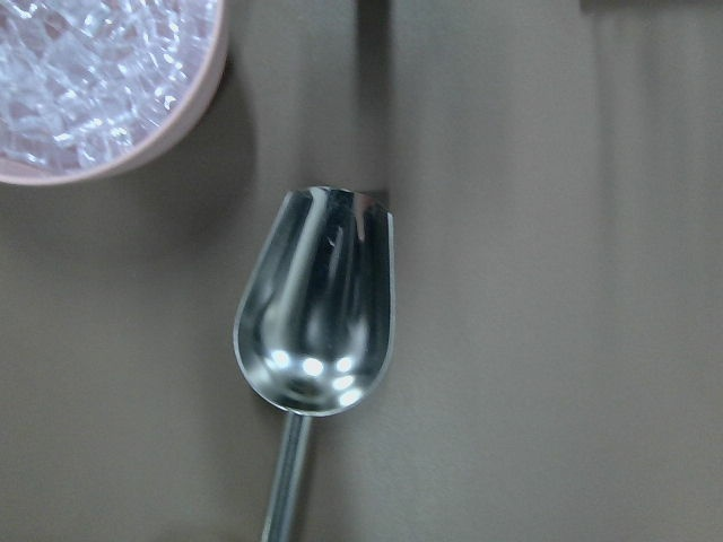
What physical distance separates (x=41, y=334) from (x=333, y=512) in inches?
9.43

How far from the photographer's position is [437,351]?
36.0 centimetres

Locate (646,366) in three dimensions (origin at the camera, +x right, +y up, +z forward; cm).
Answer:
(19.4, -6.7, 35.8)

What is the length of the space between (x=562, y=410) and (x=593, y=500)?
67mm

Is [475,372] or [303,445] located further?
[475,372]

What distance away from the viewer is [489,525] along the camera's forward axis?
1.186ft

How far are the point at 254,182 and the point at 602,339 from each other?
26.2 centimetres

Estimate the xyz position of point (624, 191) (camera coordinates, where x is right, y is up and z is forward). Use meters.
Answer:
(0.178, 0.053, 0.355)

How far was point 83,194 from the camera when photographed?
1.190 ft

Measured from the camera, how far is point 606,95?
35.4 cm

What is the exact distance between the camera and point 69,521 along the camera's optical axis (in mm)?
367

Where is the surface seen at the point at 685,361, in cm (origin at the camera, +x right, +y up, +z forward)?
(22.1, -6.4, 35.7)

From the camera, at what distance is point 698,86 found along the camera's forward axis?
1.157ft

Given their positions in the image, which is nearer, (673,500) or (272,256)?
(272,256)

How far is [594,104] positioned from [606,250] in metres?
0.099

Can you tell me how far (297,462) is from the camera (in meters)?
0.322

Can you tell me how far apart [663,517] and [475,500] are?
0.429ft

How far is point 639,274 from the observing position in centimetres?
35.6

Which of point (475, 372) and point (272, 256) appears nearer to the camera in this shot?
point (272, 256)

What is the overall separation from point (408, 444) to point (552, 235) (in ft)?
0.573

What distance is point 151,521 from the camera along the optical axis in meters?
0.365
